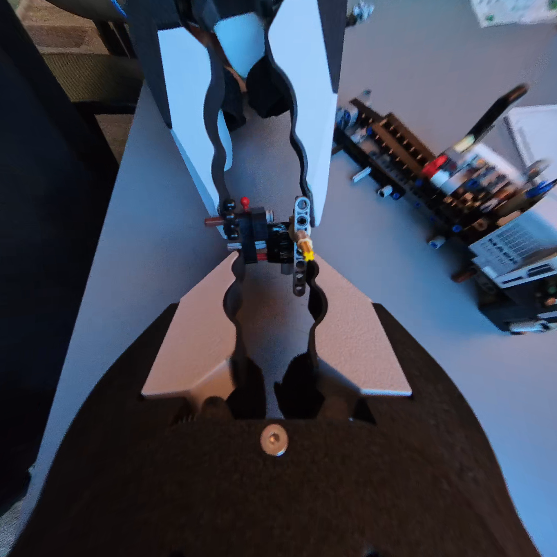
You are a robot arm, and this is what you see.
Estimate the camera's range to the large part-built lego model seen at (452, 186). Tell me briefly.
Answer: I'd estimate 15.0 cm.
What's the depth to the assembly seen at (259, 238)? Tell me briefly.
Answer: About 13.3 cm from the camera.
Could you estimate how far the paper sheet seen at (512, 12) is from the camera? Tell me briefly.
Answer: Depth: 25.9 cm.
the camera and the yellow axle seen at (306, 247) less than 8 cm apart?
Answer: No
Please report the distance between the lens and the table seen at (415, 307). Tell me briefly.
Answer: Depth: 16.7 cm.
